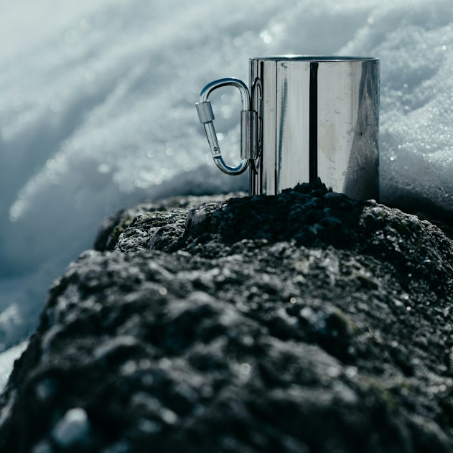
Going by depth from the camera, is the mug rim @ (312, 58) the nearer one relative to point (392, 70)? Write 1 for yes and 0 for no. 1
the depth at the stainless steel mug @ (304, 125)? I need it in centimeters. 68.8
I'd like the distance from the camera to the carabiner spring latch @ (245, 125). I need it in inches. 28.1
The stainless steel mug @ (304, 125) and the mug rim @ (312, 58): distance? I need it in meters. 0.040
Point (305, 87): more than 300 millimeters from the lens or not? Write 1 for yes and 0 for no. 1
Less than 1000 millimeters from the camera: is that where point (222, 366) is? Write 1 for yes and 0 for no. 1
